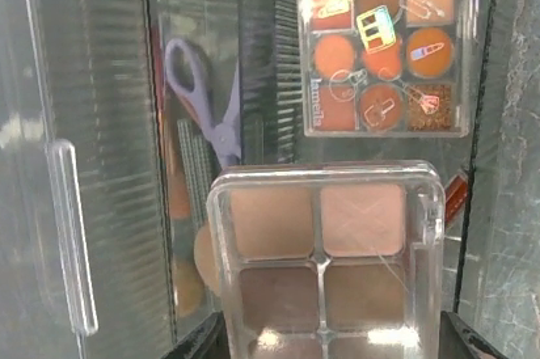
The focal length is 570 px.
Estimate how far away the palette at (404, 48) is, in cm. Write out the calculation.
Real size: about 7.1 cm
Endpoints: (302, 48), (471, 48)
Apparent size = 471 - 302 = 169 px
Depth = focal length * real size / apparent size = 570 * 7.1 / 169 = 23.9 cm
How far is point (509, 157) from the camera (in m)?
0.28
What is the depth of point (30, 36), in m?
0.18
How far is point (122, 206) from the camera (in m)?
0.21
